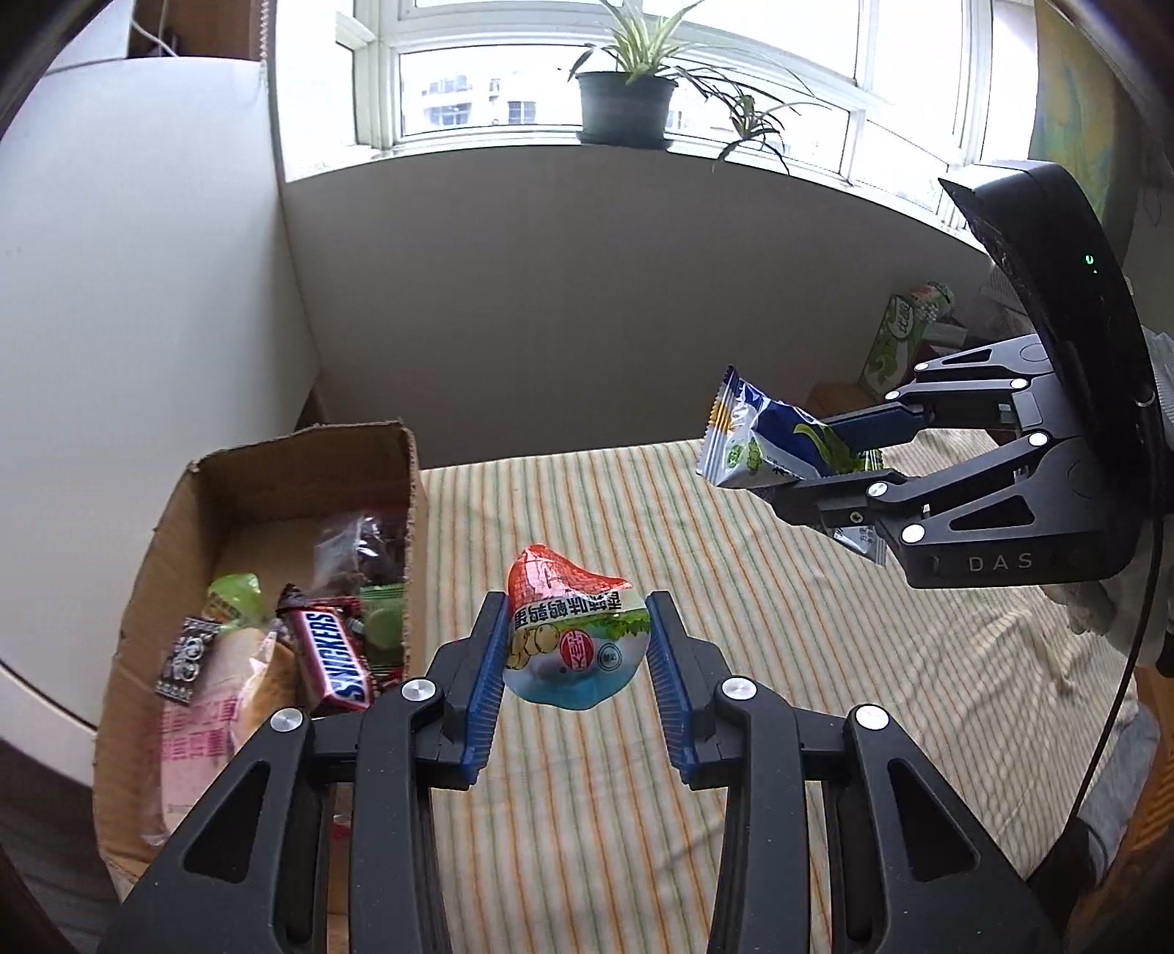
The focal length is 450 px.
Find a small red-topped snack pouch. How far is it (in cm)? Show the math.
Position in the image: (580, 627)
Endpoints: (511, 612), (638, 666)
Size in pixels = √((638 - 511)² + (666 - 612)²) = 138 px
True size ≈ 3.5 cm
Distance from the camera = focal length × true size / size in pixels = 450 × 3.5 / 138 = 11.4 cm
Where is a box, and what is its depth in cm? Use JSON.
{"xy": [250, 508], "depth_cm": 24.7}
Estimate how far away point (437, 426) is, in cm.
76.4
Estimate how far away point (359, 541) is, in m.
0.21
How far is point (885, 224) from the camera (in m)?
0.61
